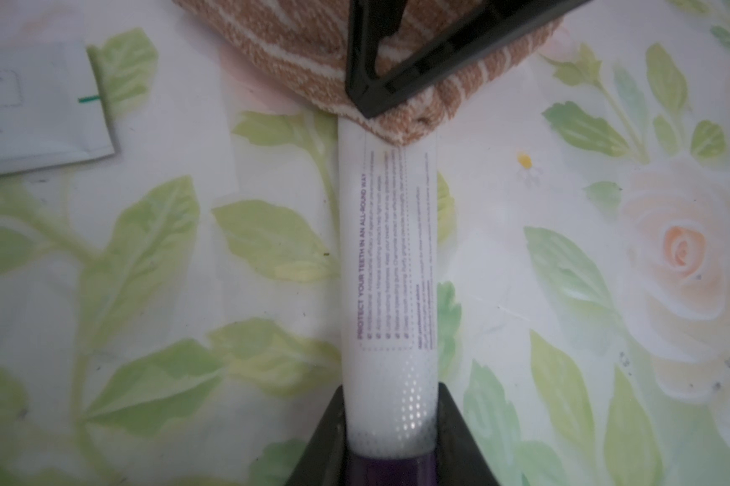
<question>Suppose a radar at the camera lens pinged once. Would the echo off the white plastic toothpaste tube arrive before the echo off the dark purple cap near (400, 480)?</question>
<answer>No</answer>
<question>Scanning upward from the bottom edge of the image, which of the white plastic toothpaste tube or the dark purple cap near (400, 480) do you hit last?</question>
<answer>The white plastic toothpaste tube</answer>
<question>When painting this scene from back to front, would the dark purple cap near (400, 480) be painted after the white plastic toothpaste tube?</question>
<answer>Yes</answer>
